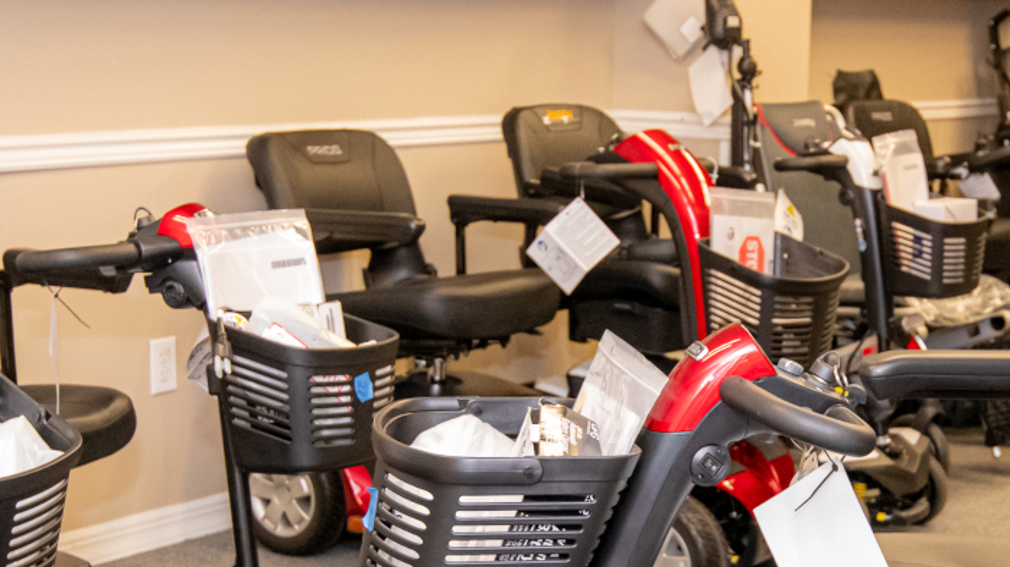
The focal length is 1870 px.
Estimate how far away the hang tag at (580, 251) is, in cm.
302.9
